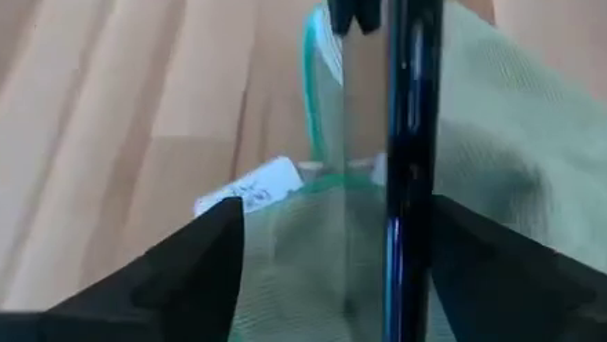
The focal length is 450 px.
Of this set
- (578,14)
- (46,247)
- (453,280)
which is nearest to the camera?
(453,280)

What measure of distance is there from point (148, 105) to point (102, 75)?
36 millimetres

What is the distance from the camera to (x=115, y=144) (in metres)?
0.231

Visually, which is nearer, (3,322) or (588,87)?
(3,322)

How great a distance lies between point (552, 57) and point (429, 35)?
0.640 feet

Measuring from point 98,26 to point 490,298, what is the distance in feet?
0.860

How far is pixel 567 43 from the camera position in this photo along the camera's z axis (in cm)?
24.7

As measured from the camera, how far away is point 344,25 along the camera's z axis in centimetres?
12.8

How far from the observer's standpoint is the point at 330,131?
22.6 cm

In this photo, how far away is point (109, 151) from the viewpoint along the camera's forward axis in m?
0.230

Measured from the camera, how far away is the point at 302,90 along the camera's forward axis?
0.241 m

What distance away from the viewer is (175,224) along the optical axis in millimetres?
216

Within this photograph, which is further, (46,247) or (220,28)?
(220,28)

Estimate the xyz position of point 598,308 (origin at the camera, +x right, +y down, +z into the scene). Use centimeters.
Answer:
(3.9, 1.8, 5.9)

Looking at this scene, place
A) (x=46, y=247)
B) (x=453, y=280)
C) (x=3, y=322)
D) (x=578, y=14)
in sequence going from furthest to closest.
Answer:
1. (x=578, y=14)
2. (x=46, y=247)
3. (x=453, y=280)
4. (x=3, y=322)

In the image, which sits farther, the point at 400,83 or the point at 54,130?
the point at 54,130

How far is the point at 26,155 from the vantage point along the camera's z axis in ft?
0.754

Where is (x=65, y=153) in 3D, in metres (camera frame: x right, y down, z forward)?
(-0.125, -0.009, 0.230)

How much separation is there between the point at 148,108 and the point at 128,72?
0.028 meters

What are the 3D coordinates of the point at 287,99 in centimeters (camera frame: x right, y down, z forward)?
(-0.9, -3.9, 23.9)

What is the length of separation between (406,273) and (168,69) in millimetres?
193

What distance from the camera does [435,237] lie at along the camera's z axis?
10.0cm

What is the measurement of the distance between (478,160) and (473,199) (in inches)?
0.52
